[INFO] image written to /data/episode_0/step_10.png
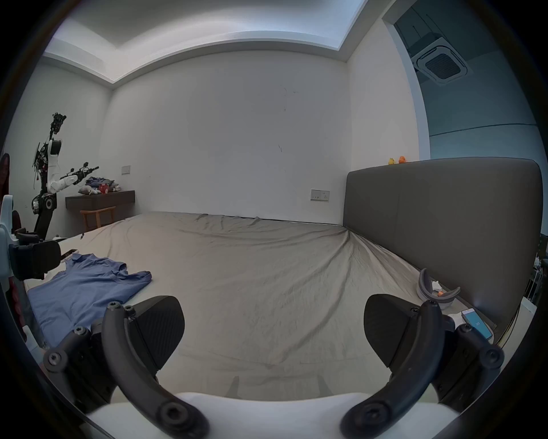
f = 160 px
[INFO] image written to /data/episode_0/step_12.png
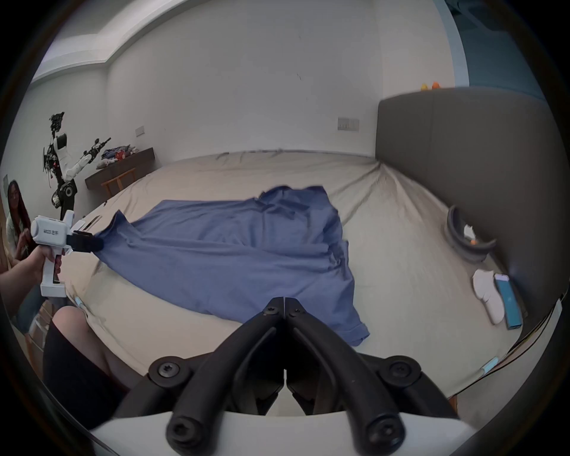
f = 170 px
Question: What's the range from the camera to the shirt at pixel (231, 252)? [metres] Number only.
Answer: 0.312

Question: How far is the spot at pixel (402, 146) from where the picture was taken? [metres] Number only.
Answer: 0.755

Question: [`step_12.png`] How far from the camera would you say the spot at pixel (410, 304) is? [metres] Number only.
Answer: 0.203

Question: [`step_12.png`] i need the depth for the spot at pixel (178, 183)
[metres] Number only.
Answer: 0.758

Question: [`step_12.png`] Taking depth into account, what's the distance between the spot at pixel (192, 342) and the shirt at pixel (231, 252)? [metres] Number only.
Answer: 0.178

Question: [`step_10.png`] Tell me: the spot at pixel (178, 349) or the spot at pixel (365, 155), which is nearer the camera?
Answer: spot at pixel (178, 349)

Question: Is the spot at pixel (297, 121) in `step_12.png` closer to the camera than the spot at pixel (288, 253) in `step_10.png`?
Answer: Nope

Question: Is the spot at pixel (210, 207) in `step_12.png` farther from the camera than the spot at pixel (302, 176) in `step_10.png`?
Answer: Nope

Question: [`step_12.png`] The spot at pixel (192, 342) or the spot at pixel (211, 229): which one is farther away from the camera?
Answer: spot at pixel (211, 229)

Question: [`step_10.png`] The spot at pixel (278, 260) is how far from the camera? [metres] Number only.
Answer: 0.645

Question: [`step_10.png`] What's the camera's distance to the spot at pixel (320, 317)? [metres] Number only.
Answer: 0.338

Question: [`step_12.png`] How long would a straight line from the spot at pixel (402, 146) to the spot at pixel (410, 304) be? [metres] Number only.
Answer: 0.944

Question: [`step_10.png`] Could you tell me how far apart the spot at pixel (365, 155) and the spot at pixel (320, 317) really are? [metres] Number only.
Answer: 1.242

